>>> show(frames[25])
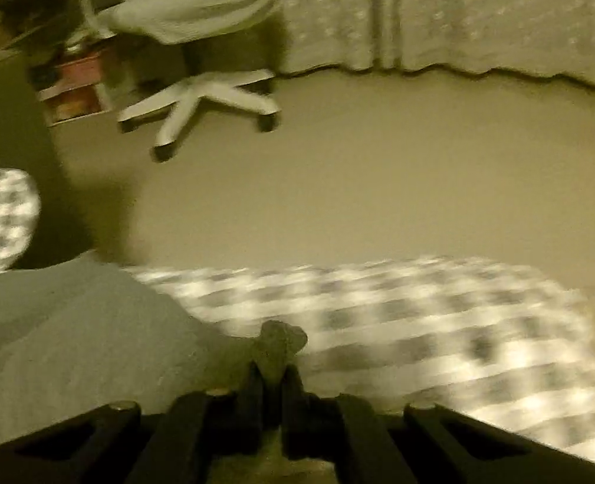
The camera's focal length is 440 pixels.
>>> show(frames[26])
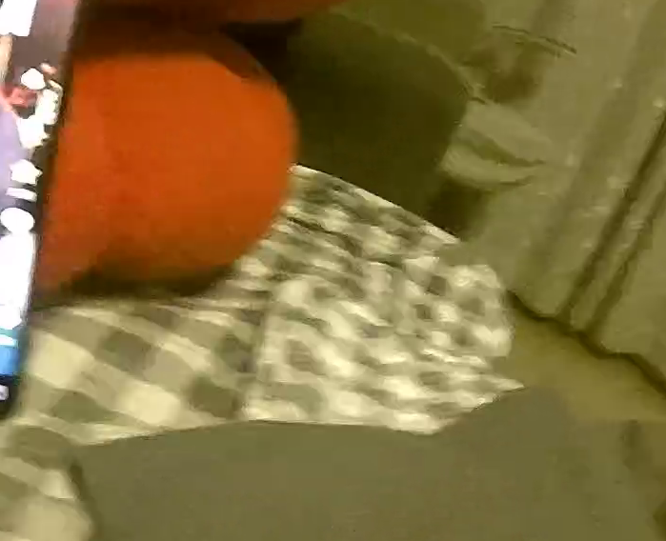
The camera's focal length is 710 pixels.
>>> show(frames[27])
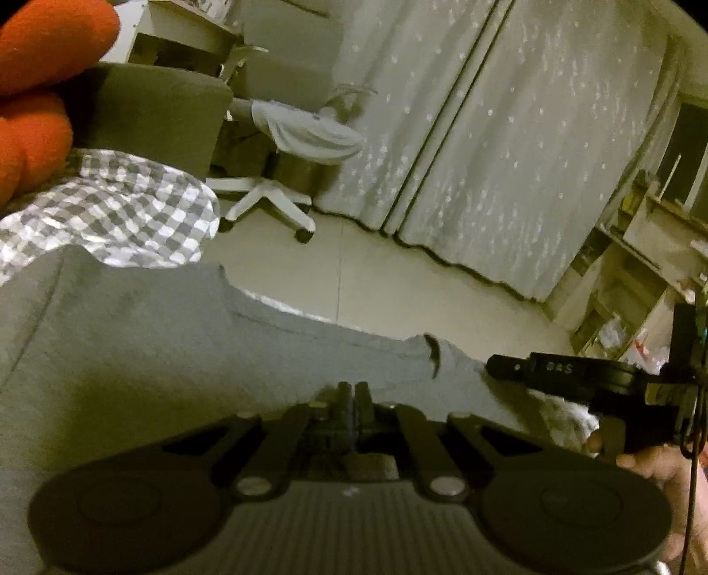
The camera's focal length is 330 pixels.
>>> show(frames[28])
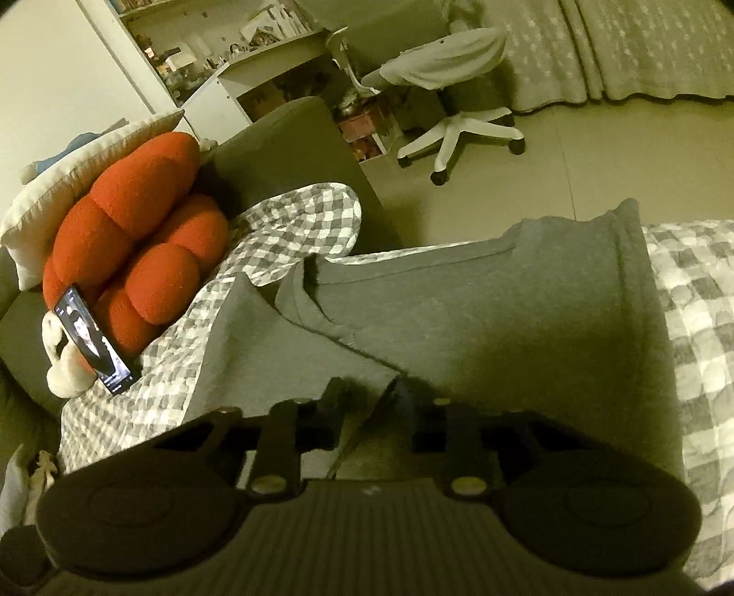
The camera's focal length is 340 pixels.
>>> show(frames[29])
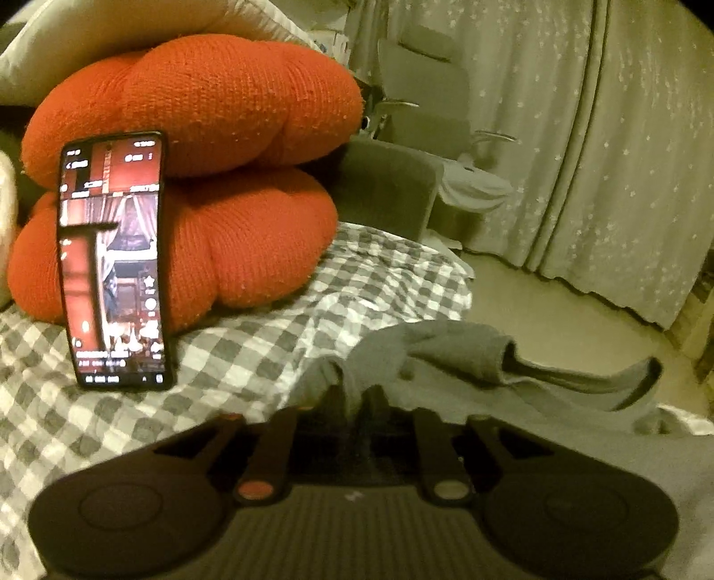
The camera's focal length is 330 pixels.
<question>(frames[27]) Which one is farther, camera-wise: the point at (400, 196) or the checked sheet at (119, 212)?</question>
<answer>the point at (400, 196)</answer>
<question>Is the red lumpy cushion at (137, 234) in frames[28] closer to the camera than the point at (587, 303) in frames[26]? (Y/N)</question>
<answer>Y</answer>
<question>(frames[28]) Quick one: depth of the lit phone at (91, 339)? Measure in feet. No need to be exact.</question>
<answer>1 foot</answer>
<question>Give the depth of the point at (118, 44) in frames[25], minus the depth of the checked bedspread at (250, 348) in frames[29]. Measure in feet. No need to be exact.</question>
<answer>4 feet</answer>
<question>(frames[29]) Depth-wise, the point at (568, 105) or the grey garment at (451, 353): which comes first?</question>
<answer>the grey garment at (451, 353)</answer>
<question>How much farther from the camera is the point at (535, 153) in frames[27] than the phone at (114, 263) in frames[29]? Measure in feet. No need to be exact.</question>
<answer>4 feet</answer>
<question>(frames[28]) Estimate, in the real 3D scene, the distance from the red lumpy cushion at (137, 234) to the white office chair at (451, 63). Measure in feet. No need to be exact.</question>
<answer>3 feet</answer>
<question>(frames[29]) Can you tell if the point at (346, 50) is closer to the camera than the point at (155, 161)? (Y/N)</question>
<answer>N</answer>
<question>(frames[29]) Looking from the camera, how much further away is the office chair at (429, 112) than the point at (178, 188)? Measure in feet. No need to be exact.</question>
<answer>3 feet</answer>
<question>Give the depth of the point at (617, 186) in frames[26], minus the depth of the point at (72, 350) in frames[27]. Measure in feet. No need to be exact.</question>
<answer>5 feet</answer>
